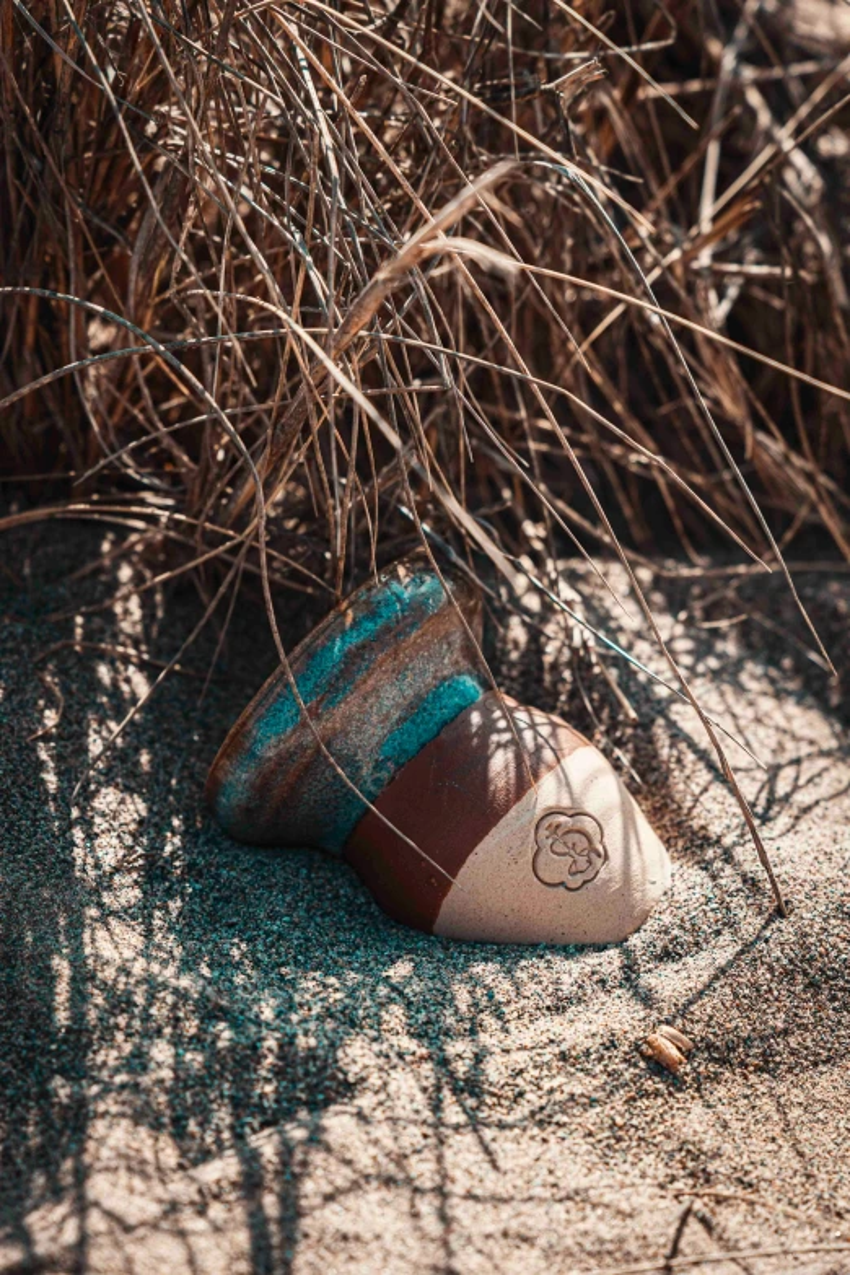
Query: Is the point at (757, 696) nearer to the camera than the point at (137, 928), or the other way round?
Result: point at (137, 928)
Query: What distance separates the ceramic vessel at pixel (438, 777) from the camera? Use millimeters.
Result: 401
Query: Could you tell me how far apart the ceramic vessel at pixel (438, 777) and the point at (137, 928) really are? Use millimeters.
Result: 73
